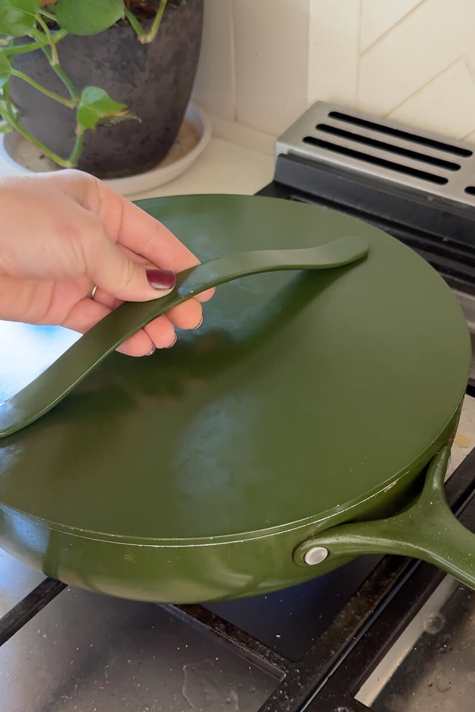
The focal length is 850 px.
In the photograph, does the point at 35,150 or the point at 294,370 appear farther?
the point at 35,150

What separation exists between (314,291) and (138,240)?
0.11 meters

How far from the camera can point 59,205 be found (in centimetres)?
46

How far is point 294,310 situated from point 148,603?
19 centimetres

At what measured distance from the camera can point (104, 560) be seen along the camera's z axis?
0.39 metres

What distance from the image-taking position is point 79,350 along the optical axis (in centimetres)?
44

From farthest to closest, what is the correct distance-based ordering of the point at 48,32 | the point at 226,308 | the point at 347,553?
the point at 48,32
the point at 226,308
the point at 347,553

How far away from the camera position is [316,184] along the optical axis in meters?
0.73

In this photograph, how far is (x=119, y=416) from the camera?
439 mm

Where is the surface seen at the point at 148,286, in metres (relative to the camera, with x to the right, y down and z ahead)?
(-0.05, -0.04, 0.46)

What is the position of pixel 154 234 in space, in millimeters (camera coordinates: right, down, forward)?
(-49, -72, 508)

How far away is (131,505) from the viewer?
0.39 m

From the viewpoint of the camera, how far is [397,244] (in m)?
0.55

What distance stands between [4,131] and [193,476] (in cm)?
50

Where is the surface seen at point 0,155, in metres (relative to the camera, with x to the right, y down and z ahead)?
(-0.23, -0.20, 0.84)

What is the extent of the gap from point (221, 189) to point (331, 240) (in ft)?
0.91

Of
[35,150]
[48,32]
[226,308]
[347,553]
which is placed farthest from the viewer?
[35,150]

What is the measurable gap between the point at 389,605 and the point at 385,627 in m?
0.01

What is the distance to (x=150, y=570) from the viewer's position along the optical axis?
0.38 meters

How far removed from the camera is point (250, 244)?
55cm

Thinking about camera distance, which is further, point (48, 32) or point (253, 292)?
point (48, 32)

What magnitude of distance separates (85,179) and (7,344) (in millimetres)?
107

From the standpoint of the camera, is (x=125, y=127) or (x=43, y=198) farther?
(x=125, y=127)
